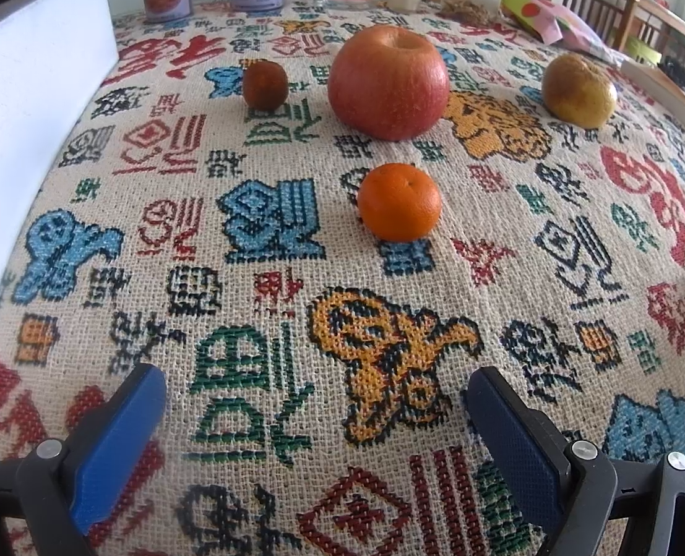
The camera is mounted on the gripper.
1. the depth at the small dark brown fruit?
about 19.9cm
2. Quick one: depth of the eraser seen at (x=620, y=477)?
not in frame
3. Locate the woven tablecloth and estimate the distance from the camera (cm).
(x=258, y=285), 14.0cm
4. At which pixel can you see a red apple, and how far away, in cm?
(x=388, y=82), 16.9cm
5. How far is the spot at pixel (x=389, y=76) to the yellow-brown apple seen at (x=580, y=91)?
about 16.7cm
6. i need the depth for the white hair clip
white hair clip not found
